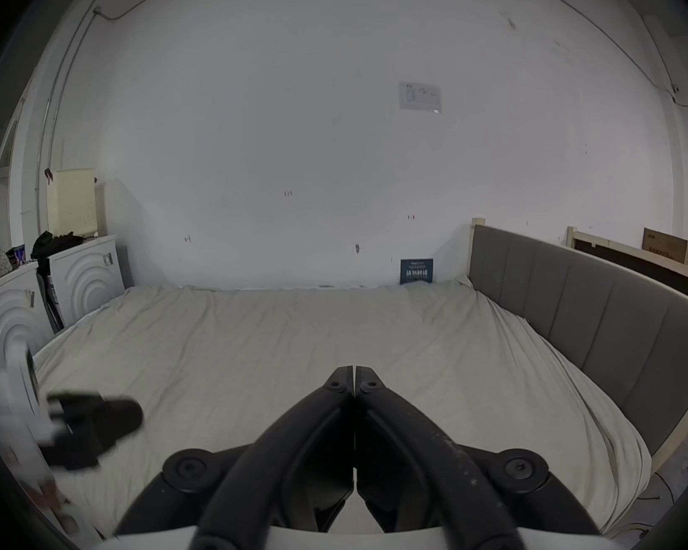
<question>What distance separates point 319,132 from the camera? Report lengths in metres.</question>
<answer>1.002</answer>
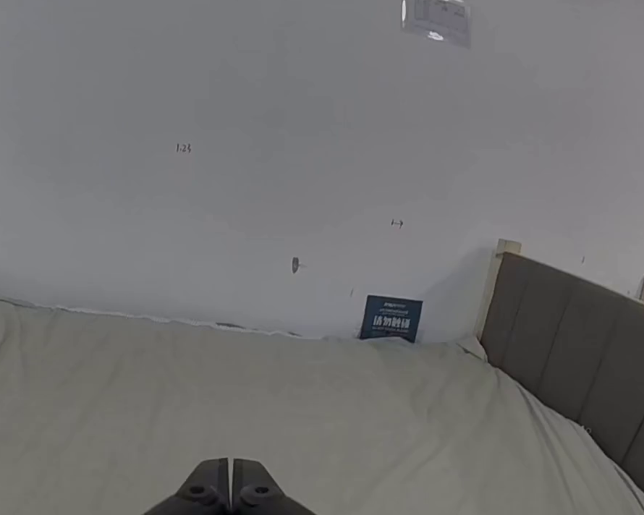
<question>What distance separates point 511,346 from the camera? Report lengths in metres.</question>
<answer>0.983</answer>
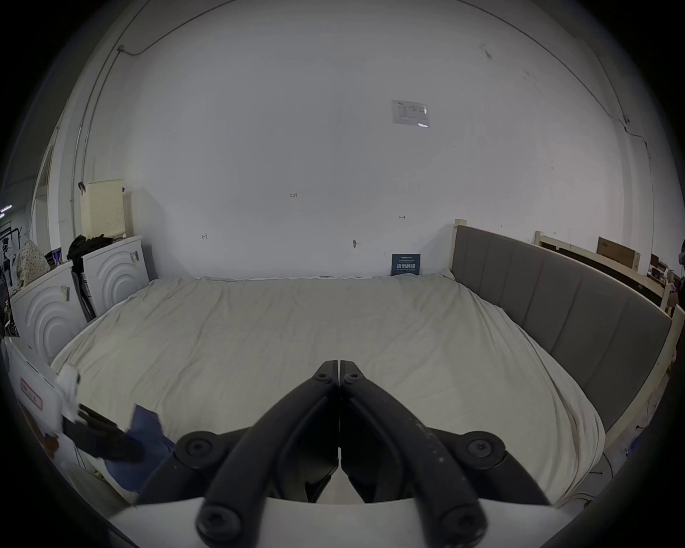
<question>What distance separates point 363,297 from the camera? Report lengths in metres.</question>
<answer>0.863</answer>
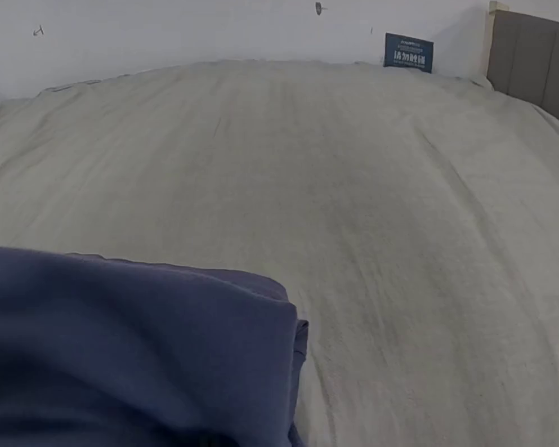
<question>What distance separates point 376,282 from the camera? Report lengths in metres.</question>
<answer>0.177</answer>
